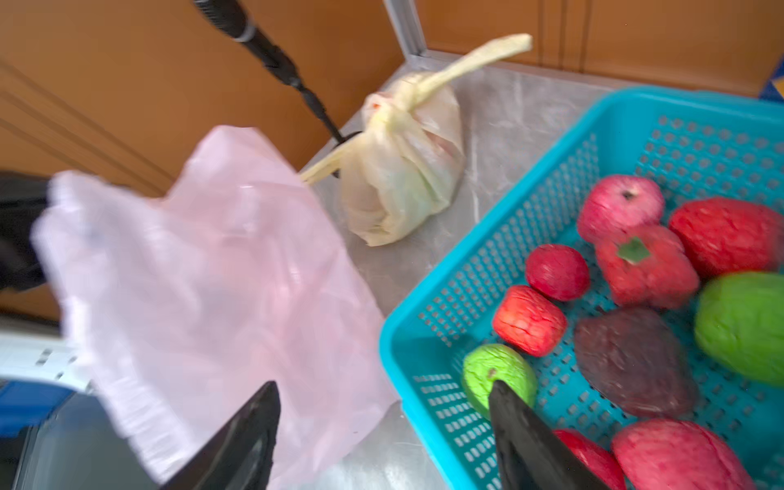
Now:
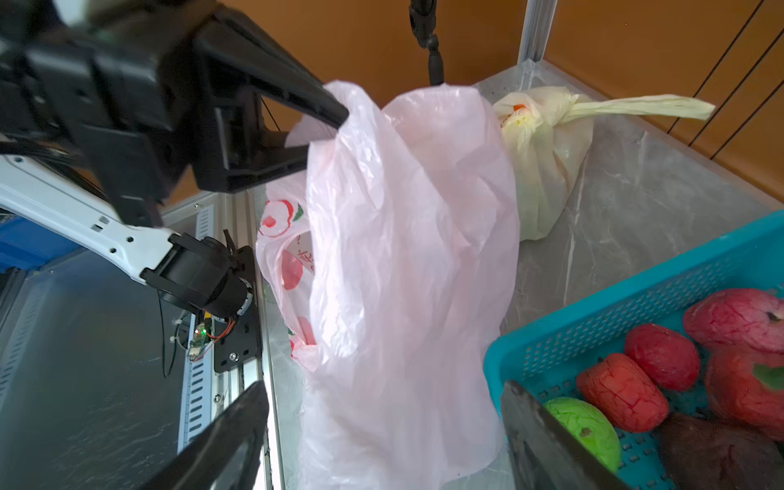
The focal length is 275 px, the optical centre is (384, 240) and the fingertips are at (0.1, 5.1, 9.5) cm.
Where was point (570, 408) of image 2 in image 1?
[478, 354]
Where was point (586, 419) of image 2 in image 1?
[491, 360]
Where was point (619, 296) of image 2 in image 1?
[482, 233]
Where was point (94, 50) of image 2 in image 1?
out of view
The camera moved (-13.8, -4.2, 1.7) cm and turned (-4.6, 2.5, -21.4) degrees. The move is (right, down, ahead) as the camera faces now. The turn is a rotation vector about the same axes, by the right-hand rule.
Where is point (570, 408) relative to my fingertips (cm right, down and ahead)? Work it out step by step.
Match in image 1: (478, 354)
Lens distortion: small
With the camera's turn undone = (478, 354) rotated by (4.6, -2.5, 21.4) degrees = (420, 351)
Shift in x = 420 - 570 = -150 px
Pixels from centre = 420 - 384 = 36 px
Depth = (focal length × move right - pixels from centre × move ahead) / shift = (275 × (-13.8) - 36 × 1.7) / (-150) = (-3795 - 61.2) / (-150) = -3856.2 / (-150) = 25.7 cm
Right of the camera ≈ 17.5 cm
Down from the camera ≈ 14.6 cm
From the fingertips = (right, down, depth) - fingertips = (17.5, 14.6, 25.7) - (0.1, 5.1, 9.5) = (17.4, 9.5, 16.2) cm
Would the fingertips close on that exact spot? no
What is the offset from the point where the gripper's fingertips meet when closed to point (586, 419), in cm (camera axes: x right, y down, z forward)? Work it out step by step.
Match in image 1: (491, 360)
Lens distortion: small
With the camera's turn undone = (491, 360) rotated by (4.6, -2.5, 21.4) degrees = (430, 361)
Shift in x = 430 - 586 = -156 px
Pixels from centre = 430 - 384 = 46 px
Depth = (focal length × move right - pixels from centre × move ahead) / shift = (275 × (-13.8) - 46 × 1.7) / (-156) = (-3795 - 78.2) / (-156) = -3873.2 / (-156) = 24.8 cm
Right of the camera ≈ 18.3 cm
Down from the camera ≈ 15.1 cm
From the fingertips = (right, down, depth) - fingertips = (18.3, 15.1, 24.8) - (0.1, 5.1, 9.5) = (18.2, 10.0, 15.3) cm
Would the fingertips close on that exact spot? no
